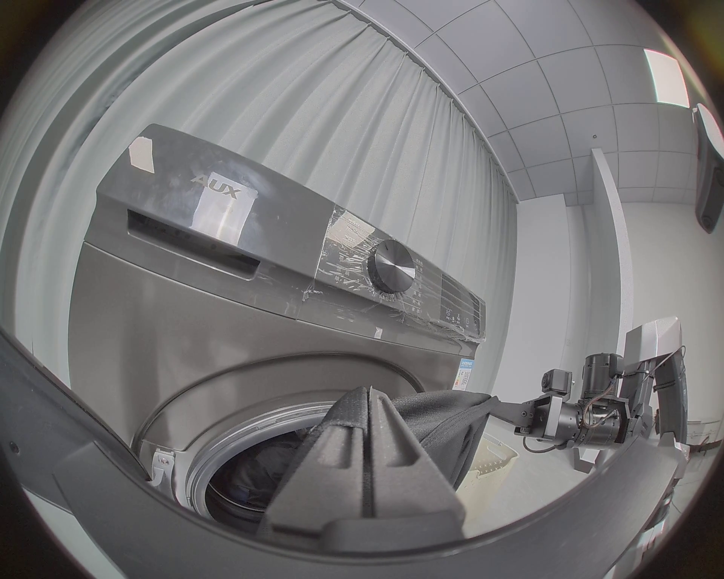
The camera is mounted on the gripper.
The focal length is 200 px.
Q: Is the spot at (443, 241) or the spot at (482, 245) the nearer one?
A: The spot at (443, 241)
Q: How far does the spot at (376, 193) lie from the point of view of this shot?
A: 34.7 inches
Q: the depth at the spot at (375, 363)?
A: 9.0 inches
